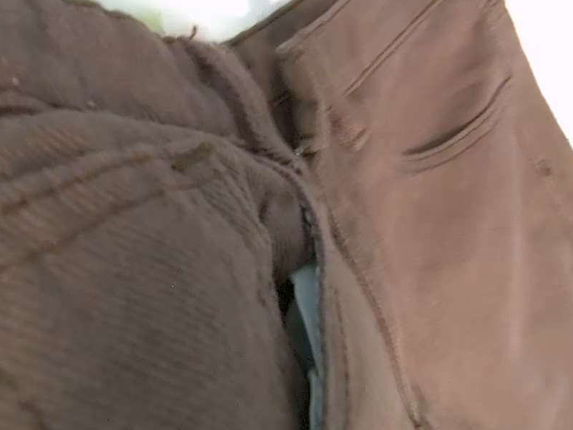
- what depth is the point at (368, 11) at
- 25.5 centimetres
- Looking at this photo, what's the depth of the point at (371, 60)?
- 25.3 centimetres
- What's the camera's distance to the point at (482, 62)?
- 29.7 centimetres
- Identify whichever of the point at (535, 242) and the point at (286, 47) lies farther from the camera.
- The point at (535, 242)
